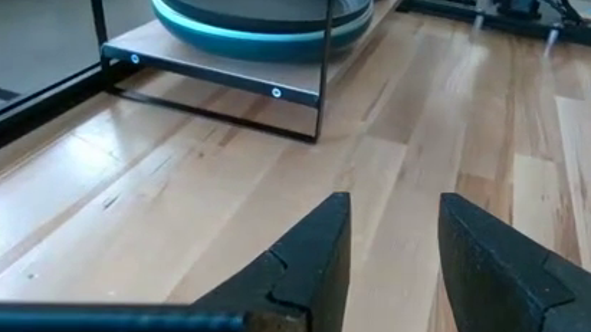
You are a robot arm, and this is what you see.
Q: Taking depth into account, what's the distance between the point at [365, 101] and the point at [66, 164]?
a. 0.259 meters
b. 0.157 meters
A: a. 0.259 meters
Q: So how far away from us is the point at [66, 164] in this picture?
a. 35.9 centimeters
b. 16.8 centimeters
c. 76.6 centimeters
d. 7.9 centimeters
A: a. 35.9 centimeters
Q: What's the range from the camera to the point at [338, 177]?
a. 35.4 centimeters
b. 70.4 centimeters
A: a. 35.4 centimeters
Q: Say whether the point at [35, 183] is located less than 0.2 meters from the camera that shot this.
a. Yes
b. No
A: b. No
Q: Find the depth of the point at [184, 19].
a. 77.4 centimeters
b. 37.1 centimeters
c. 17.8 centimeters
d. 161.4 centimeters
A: b. 37.1 centimeters
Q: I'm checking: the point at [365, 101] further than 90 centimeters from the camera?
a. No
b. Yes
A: a. No
